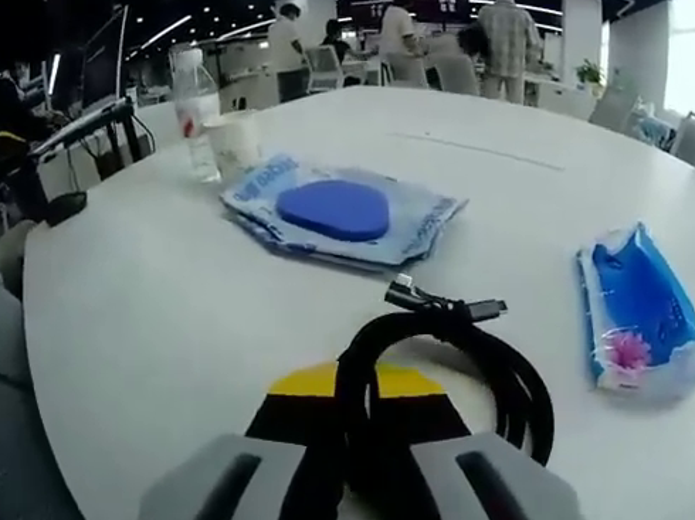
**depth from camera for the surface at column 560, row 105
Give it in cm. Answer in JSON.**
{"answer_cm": 205.9}

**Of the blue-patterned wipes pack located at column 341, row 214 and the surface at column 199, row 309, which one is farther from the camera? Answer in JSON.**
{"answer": "blue-patterned wipes pack located at column 341, row 214"}

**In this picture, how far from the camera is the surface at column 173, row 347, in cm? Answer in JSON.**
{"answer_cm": 15.9}

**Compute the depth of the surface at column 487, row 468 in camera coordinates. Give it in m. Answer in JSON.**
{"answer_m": 0.052}

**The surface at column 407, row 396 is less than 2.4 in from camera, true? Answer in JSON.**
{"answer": false}

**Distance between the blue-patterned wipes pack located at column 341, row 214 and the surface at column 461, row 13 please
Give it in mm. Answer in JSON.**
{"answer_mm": 3241}

